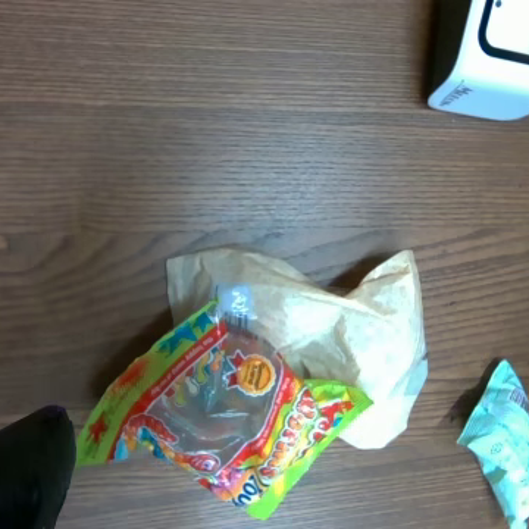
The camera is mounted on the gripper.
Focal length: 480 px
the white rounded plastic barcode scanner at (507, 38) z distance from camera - 32.8 cm
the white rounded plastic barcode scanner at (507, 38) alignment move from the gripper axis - 13.1 cm to the right / 6.9 cm up
